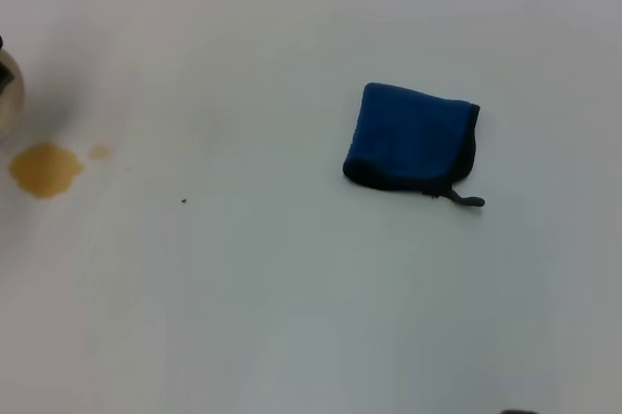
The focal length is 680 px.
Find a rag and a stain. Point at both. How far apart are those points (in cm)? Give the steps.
Rag: pixel (408, 139), depth ≈ 61.3 cm
Stain: pixel (46, 169), depth ≈ 59.9 cm
Gap across the image ≈ 32.1 cm
Depth gap = 61.3 − 59.9 = 1.4 cm
Total distance = √(gap across the image² + depth gap²) = √(32.1² + 1.4²) = 32.1 cm
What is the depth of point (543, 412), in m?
0.488
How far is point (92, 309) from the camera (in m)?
0.526
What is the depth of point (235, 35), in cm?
70.1
